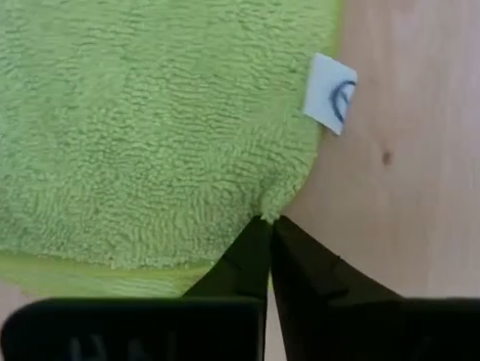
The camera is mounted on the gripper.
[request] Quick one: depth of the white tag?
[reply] 4 inches
